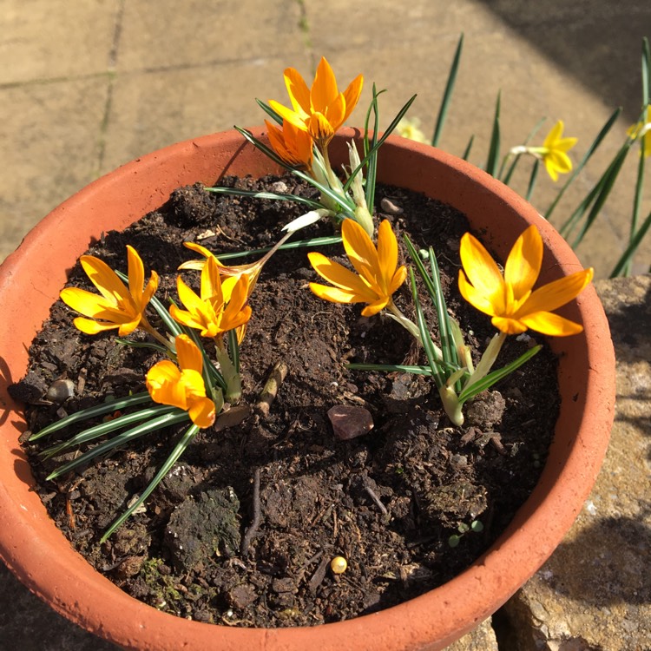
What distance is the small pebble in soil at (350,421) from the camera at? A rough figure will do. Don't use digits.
forty-nine centimetres
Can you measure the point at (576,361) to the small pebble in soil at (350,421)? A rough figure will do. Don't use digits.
eleven centimetres
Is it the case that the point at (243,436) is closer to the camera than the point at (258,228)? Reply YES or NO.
YES
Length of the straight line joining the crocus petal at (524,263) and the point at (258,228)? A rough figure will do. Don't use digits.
twenty centimetres
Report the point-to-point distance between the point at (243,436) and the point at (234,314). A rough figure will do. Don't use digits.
eight centimetres
